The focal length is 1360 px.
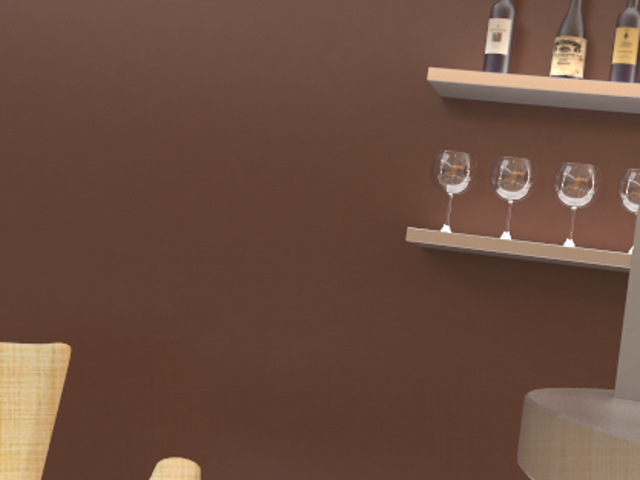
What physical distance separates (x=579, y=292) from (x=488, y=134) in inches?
19.4

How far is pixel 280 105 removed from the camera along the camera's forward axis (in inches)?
153

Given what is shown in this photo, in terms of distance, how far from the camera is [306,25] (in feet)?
12.7

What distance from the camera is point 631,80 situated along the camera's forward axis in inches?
139

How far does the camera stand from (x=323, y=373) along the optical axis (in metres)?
3.82

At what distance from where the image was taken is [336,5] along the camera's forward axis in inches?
153

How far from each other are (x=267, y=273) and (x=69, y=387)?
0.66 metres

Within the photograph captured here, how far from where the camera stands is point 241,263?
3870 mm

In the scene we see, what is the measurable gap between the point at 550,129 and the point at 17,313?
1594 millimetres

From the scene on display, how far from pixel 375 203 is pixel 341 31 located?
50cm

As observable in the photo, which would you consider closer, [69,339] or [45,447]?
[45,447]

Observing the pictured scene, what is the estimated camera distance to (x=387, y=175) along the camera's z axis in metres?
3.82

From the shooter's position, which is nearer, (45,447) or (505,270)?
(45,447)

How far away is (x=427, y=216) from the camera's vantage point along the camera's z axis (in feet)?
12.4

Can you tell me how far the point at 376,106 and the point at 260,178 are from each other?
0.39m

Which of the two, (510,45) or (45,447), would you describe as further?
(510,45)

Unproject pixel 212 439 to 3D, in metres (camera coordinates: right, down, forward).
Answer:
(-0.31, 0.57, 3.85)

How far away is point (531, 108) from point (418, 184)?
14.6 inches

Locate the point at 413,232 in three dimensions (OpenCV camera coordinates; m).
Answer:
(0.24, -0.02, 3.54)

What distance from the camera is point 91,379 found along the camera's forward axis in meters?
3.89

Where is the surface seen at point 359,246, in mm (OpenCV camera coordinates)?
(110, 17, 3822)

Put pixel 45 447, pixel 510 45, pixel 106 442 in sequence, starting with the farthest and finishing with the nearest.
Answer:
pixel 106 442, pixel 510 45, pixel 45 447

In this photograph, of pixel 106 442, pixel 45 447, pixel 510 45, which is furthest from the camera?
pixel 106 442
